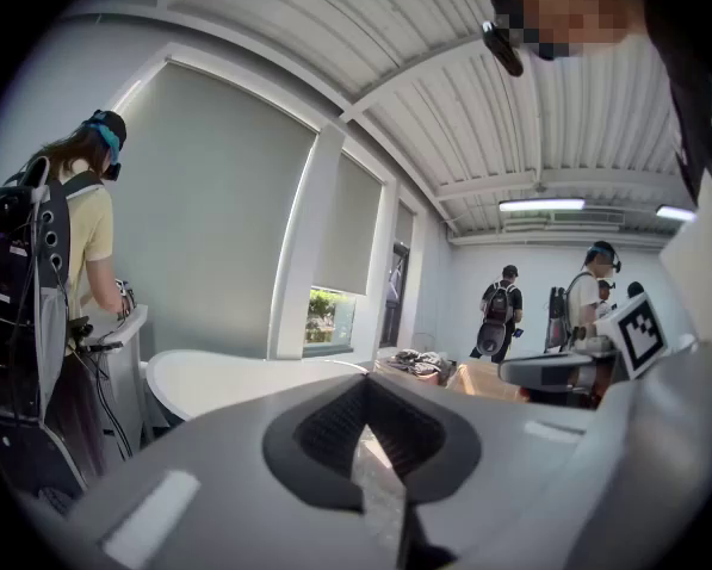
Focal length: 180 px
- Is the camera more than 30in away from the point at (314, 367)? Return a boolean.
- True
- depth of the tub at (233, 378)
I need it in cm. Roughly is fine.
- 88cm or so.
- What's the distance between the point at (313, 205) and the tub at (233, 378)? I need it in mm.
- Straight line: 1303mm.
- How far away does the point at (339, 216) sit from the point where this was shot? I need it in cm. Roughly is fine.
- The camera is 166cm from the point at (339, 216).
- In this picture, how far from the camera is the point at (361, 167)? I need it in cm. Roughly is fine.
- Looks like 180cm.
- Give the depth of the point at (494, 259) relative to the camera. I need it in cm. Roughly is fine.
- Roughly 289cm.
